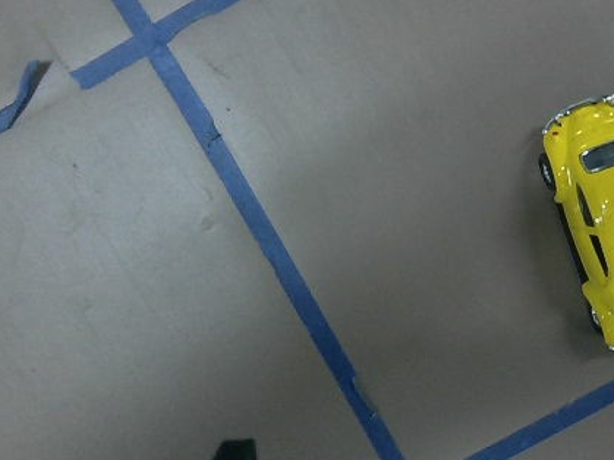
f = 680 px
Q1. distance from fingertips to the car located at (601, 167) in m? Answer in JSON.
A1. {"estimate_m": 0.15}

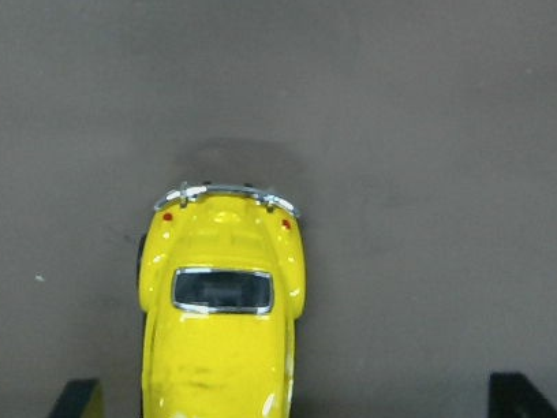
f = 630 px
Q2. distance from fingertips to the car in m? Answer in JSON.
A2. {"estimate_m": 0.04}

